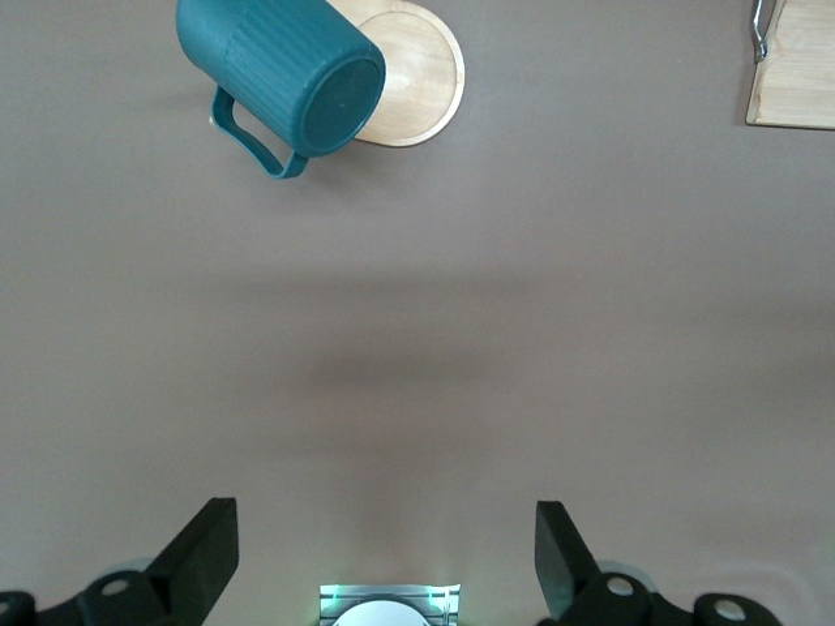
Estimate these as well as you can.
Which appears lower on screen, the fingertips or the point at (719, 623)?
the point at (719, 623)
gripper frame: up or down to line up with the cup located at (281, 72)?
up
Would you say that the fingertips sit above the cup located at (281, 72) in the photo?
no
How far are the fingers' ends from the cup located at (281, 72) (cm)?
22.4 cm
